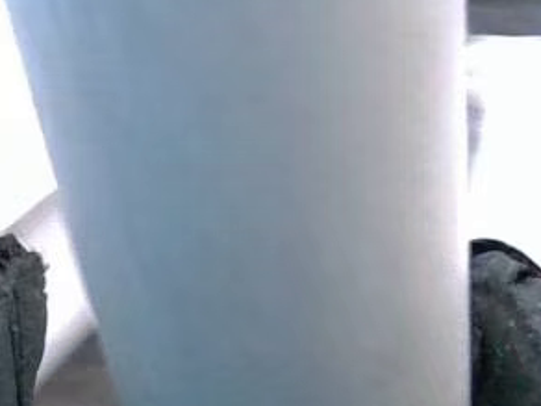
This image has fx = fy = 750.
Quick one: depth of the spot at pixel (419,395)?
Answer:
69 millimeters
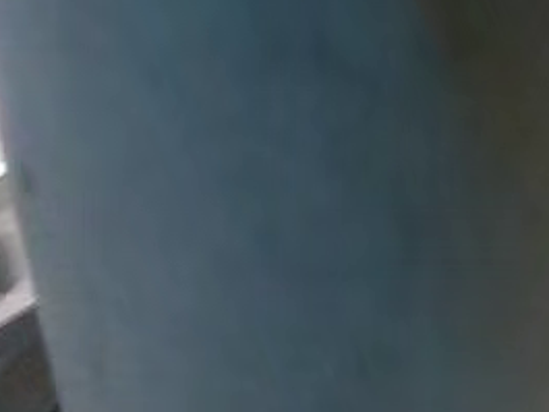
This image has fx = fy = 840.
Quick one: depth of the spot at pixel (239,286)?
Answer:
46 millimeters
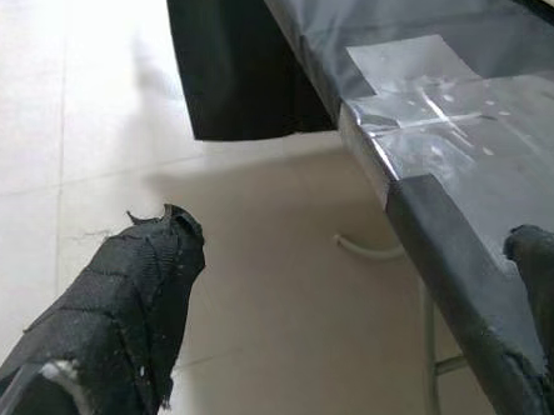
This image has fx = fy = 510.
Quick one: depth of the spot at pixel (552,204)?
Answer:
168 millimeters
